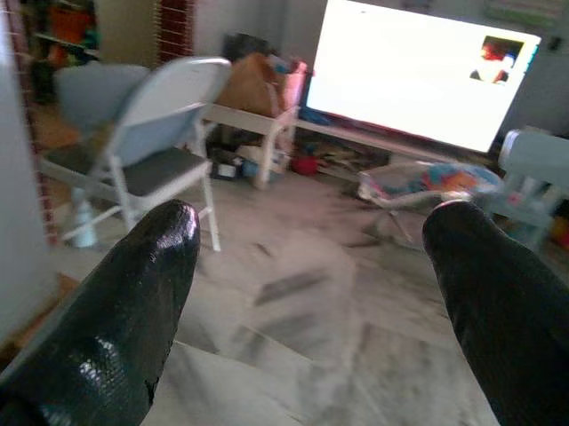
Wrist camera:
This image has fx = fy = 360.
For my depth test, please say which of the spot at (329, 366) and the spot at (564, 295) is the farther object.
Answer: The spot at (329, 366)
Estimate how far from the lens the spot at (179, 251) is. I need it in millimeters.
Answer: 84 mm
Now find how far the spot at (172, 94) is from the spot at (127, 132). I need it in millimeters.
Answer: 152 mm
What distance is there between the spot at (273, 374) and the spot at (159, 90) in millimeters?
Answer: 796 mm
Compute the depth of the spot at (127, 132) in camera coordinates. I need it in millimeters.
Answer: 878 mm
